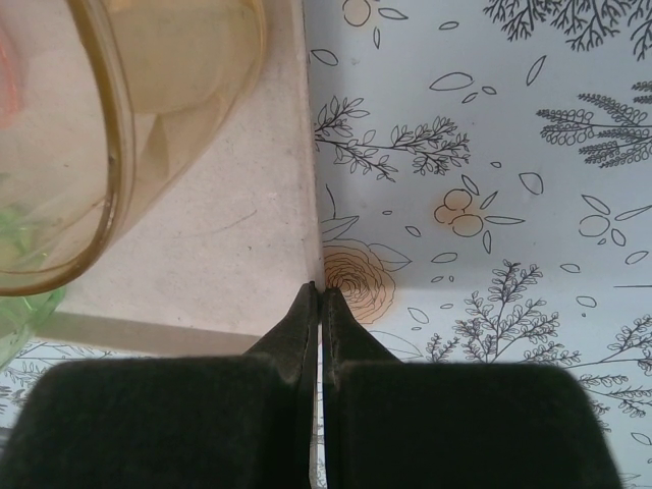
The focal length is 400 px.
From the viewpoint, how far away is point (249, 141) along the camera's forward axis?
0.420 ft

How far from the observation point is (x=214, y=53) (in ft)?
0.354

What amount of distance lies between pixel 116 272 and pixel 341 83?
12.7 centimetres

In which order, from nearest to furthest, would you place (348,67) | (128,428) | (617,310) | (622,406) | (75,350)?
(128,428) → (348,67) → (617,310) → (622,406) → (75,350)

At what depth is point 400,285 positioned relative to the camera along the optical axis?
148 millimetres

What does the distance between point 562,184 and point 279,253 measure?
0.310ft

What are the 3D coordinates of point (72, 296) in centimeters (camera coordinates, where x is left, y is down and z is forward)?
(12.3, 2.6, 19.1)

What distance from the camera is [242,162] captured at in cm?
13.2

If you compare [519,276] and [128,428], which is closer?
[128,428]

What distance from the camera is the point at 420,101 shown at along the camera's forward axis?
0.372ft

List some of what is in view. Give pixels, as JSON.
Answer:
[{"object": "orange glass", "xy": [122, 122]}]

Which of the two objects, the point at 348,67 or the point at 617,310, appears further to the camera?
the point at 617,310

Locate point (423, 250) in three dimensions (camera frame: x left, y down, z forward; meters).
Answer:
(-0.033, 0.002, 0.138)

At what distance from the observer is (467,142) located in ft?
0.383

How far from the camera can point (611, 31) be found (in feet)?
0.315

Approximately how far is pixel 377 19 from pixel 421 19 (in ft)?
0.037

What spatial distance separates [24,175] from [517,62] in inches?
6.98

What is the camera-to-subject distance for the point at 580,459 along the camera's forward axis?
0.030 meters
